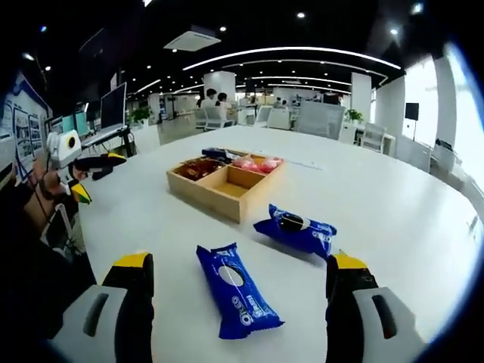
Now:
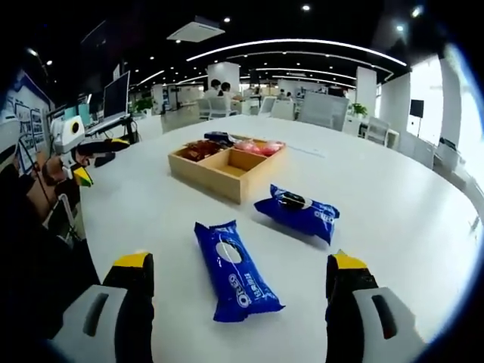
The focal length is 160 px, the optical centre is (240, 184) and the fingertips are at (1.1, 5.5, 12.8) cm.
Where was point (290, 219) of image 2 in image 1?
[289, 239]
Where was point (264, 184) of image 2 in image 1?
[263, 202]
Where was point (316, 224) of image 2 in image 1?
[314, 243]
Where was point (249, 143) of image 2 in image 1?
[247, 160]
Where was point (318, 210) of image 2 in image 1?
[316, 230]
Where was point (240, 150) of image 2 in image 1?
[238, 168]
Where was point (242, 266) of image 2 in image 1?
[244, 288]
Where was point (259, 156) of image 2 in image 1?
[258, 174]
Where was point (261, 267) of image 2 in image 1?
[261, 287]
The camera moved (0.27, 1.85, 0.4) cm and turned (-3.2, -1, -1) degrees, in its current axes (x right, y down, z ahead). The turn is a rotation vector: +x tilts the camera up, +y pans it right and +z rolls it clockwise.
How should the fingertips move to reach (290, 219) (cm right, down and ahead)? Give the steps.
Same point in image 1: (289, 239)
Lens distortion: too large to triangulate
Depth ≈ 19.4 cm
Right of the camera ≈ 6.4 cm
Down from the camera ≈ 4.5 cm
Offset = (right, down, depth) − fingertips = (6.4, 4.5, 19.4) − (1.1, 5.5, 12.8) = (5.3, -1.0, 6.6) cm
Between the fingers? no
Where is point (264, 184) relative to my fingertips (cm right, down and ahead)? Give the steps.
Same point in image 1: (263, 202)
Lens distortion: small
With the camera's turn undone = (263, 202) rotated by (3.2, 1, 1) degrees = (266, 193)
Shift in y = 193 − 184 = 9 px, too small to triangulate
Depth ≈ 30.9 cm
Right of the camera = (x − centre x) × depth / focal length = (264 − 240) × 30.9 / 160 = 4.6 cm
Down from the camera = (y − centre y) × depth / focal length = (184 − 184) × 30.9 / 160 = 0.0 cm
Offset = (right, down, depth) − fingertips = (4.6, 0.0, 30.9) − (1.1, 5.5, 12.8) = (3.5, -5.5, 18.1) cm
Between the fingers? no
